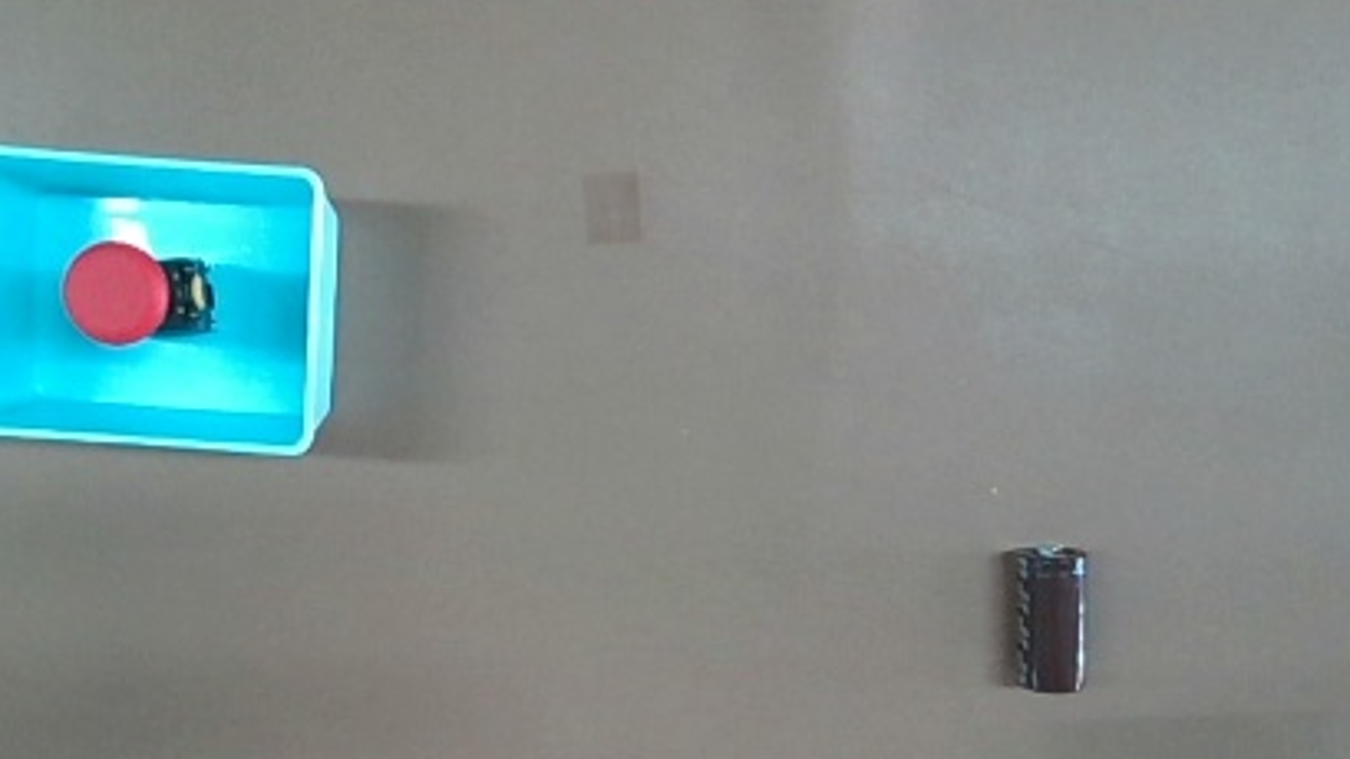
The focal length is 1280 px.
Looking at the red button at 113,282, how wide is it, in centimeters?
Somewhere near 3.8 centimeters.
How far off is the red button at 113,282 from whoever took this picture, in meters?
That's 0.471 meters.
